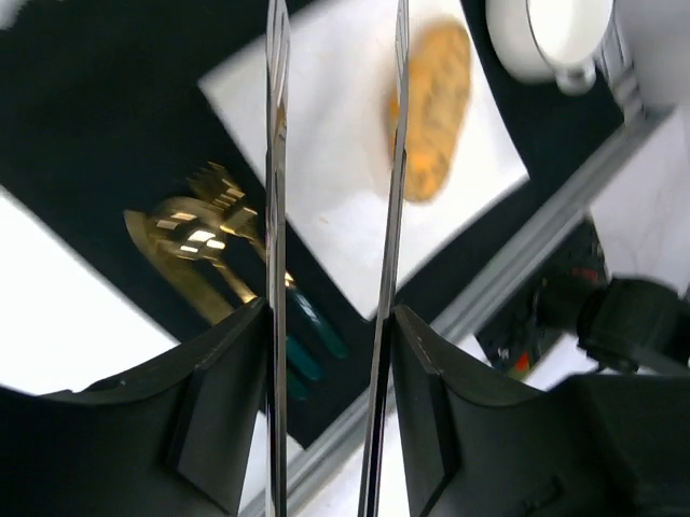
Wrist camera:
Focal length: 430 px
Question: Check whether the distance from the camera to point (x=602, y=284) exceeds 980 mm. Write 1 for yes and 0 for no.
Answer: 0

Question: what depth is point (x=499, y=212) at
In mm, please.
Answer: 405

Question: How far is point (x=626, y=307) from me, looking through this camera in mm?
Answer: 369

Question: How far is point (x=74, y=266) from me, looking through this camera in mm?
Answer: 266

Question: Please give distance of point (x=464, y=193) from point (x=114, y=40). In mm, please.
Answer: 282

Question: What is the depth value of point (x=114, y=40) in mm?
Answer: 244

